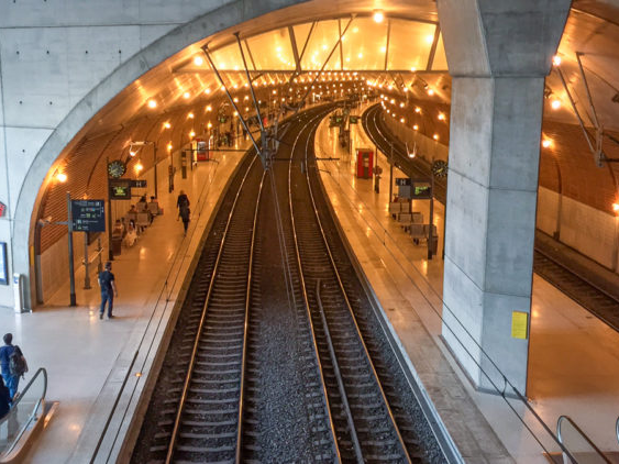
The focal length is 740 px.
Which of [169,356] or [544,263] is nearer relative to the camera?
[169,356]

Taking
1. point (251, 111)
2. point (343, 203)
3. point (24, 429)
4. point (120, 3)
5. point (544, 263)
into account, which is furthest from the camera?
point (251, 111)

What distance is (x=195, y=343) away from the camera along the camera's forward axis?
46.9ft

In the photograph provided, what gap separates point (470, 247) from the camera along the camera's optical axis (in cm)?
1239

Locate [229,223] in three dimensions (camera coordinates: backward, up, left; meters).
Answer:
(-26.26, 0.29, 2.86)

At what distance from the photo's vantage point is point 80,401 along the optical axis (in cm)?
1134

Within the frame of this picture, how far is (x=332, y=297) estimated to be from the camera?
17.7 m

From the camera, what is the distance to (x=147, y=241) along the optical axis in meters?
22.7

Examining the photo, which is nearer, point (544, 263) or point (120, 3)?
point (120, 3)

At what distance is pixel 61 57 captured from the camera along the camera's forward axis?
14.8 meters

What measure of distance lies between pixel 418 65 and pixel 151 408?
1201 centimetres

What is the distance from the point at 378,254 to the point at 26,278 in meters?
9.77

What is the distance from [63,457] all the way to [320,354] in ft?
18.3

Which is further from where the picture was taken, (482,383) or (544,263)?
(544,263)

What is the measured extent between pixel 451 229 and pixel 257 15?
17.4ft

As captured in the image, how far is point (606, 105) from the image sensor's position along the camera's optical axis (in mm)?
16048

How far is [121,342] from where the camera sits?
1393cm

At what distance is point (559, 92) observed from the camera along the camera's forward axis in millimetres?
17592

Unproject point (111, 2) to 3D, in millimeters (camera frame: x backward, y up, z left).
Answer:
(-14333, 4485, 3871)

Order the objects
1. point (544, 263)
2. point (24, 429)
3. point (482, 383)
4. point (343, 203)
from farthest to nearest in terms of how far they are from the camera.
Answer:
point (343, 203) → point (544, 263) → point (482, 383) → point (24, 429)

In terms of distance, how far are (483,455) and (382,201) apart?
820 inches

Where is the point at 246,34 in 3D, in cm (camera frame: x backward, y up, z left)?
(-1603, 429, 136)

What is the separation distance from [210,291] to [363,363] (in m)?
5.34
